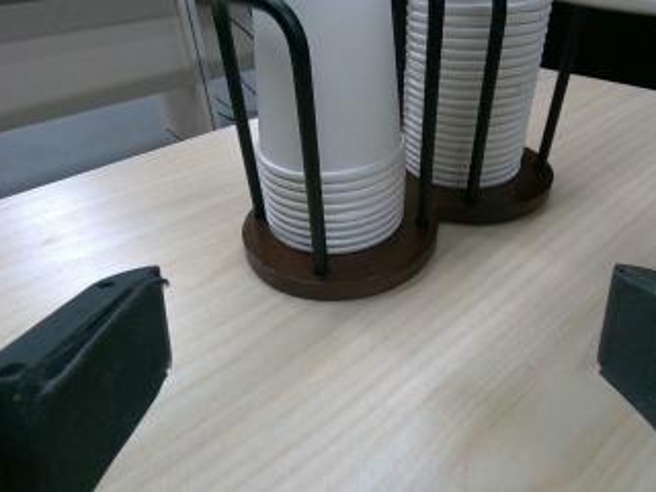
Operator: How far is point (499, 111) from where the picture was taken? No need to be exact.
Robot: 24 cm
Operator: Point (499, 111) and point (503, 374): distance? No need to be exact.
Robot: 14 cm
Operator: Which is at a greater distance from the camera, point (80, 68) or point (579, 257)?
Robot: point (80, 68)
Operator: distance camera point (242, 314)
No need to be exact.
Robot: 21 cm
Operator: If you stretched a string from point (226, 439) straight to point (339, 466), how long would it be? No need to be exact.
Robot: 4 cm
